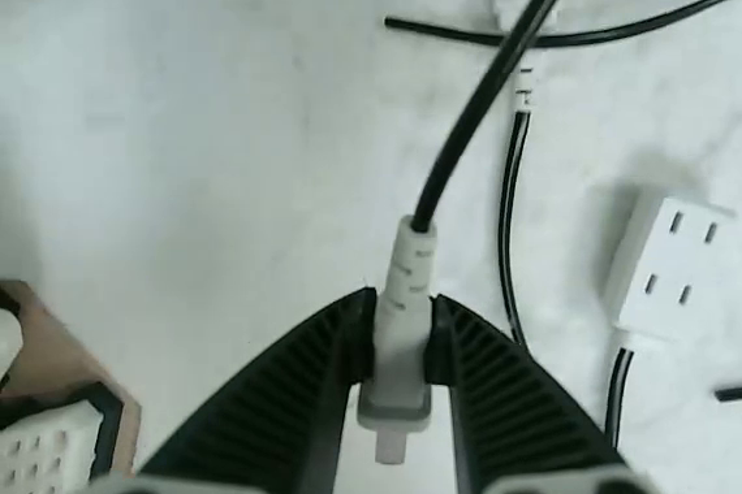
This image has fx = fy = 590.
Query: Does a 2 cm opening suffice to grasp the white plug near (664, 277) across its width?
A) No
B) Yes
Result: A
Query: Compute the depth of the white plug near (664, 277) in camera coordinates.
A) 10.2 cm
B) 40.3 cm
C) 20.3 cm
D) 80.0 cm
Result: C
